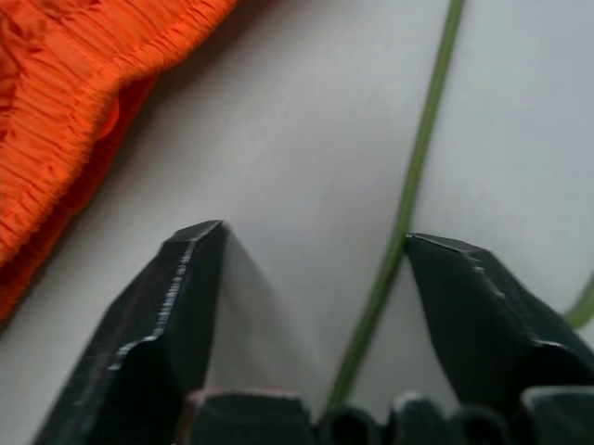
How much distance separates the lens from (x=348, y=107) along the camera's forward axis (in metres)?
0.108

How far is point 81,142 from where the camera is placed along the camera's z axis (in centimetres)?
8.9

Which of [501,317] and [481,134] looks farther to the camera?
[481,134]

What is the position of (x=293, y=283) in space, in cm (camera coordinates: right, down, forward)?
(0.0, 1.6, 9.8)

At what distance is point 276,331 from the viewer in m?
0.096

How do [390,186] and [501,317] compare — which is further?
[390,186]

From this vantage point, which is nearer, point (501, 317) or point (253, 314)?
point (501, 317)

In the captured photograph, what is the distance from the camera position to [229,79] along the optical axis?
11.1cm

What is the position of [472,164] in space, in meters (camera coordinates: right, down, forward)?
(0.051, -0.016, 0.103)

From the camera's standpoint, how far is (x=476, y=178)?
102 mm

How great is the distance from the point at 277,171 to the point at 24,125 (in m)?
0.065

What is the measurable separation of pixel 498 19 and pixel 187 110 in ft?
0.333

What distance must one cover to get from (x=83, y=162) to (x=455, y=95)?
10.4 cm

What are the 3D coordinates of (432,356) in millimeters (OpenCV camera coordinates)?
(35, 34, 93)

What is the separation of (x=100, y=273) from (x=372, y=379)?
0.078 meters

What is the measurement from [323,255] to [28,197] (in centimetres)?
7.5

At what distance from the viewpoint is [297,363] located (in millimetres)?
94

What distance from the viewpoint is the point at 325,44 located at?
112 mm

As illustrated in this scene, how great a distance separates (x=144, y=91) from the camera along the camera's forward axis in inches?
4.05

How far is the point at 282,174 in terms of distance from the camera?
0.105m
